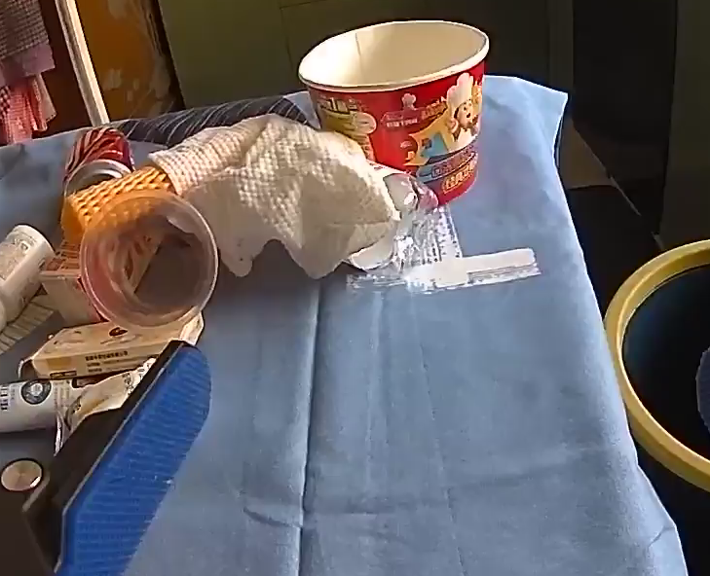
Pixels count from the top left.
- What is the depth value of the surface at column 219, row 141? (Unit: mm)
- Around 372 mm.
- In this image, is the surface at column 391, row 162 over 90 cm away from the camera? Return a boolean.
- False
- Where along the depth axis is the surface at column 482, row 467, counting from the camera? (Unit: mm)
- Around 261 mm.
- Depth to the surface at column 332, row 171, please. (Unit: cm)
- Around 33.2 cm.
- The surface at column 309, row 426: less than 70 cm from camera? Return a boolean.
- True
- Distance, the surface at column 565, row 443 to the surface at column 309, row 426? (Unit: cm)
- Around 12.4 cm.
